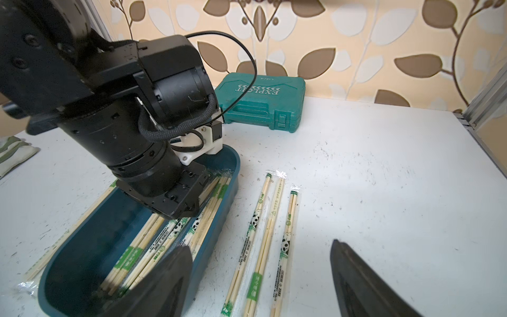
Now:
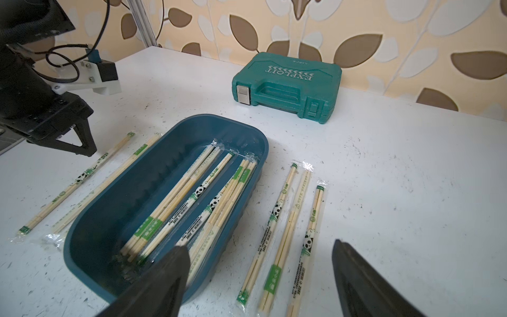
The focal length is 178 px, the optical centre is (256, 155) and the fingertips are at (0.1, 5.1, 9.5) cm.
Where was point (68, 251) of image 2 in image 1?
[43, 293]
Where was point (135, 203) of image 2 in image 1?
[113, 236]
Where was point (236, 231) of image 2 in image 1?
[217, 246]
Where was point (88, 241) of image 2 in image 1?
[65, 280]
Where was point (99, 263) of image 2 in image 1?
[78, 302]
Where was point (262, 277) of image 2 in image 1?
[244, 287]
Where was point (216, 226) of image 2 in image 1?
[198, 244]
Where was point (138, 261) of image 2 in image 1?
[119, 293]
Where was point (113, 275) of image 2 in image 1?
[94, 311]
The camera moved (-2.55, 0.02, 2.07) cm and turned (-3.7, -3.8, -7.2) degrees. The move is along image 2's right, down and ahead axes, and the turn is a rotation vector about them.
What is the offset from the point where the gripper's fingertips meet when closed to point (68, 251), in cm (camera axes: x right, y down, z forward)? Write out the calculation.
In image 1: (43, 293)
Lens distortion: small
With the camera's turn undone = (43, 293) rotated by (3.7, 3.8, 7.2) degrees = (64, 243)
Shift in y = 243 − 251 = -8 px, too small to triangulate
Depth by eye ≈ 17.9 cm
Right of the camera ≈ -19.0 cm
Down from the camera ≈ 9.0 cm
From the fingertips = (right, down, depth) − fingertips = (-19.0, 9.0, 17.9) − (0.1, 5.1, 9.5) = (-19.1, 3.9, 8.4) cm
Between the fingers? no
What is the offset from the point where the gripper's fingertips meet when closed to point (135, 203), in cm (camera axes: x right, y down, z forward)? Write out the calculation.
In image 1: (113, 236)
Lens distortion: small
With the camera's turn undone = (113, 236) rotated by (3.7, 3.8, 7.2) degrees = (127, 203)
Shift in x = 127 − 135 = -8 px, too small to triangulate
Depth by eye ≈ 26.0 cm
Right of the camera ≈ -17.8 cm
Down from the camera ≈ 6.6 cm
From the fingertips = (right, down, depth) − fingertips = (-17.8, 6.6, 26.0) − (0.1, 5.1, 9.5) = (-17.9, 1.5, 16.5) cm
Between the fingers? no
